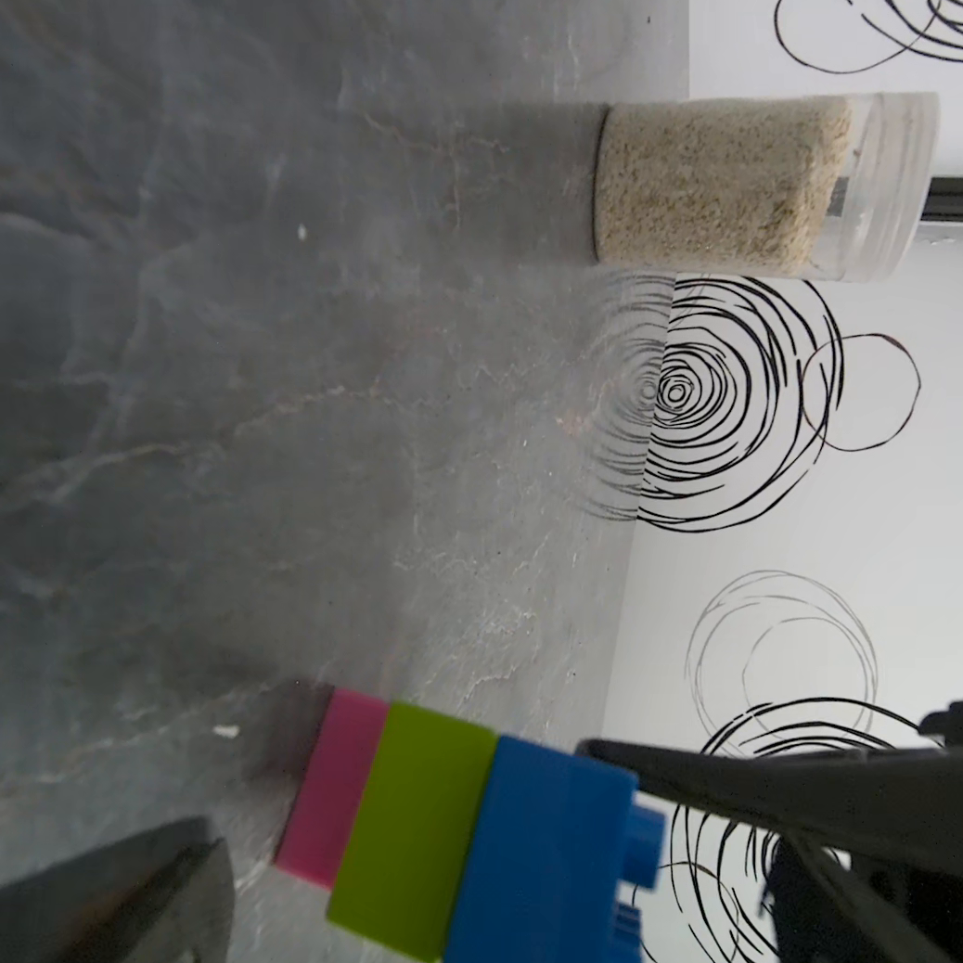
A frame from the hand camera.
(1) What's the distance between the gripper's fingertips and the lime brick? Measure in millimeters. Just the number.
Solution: 15
